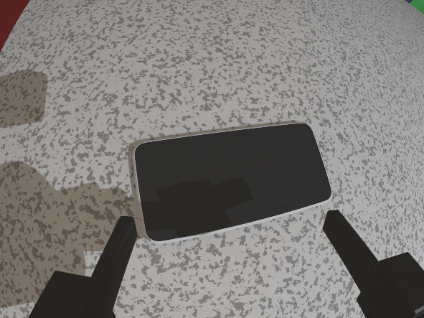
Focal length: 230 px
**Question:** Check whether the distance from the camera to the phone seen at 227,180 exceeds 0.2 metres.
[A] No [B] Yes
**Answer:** A

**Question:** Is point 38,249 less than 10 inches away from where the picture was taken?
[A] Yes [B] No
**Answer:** A

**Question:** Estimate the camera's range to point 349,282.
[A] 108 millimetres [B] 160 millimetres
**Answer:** B

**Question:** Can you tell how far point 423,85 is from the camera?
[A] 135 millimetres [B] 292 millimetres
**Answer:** B

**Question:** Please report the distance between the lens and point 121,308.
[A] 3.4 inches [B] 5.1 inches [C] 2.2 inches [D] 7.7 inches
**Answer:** B

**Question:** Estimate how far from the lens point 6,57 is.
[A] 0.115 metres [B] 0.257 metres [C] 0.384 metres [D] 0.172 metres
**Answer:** D

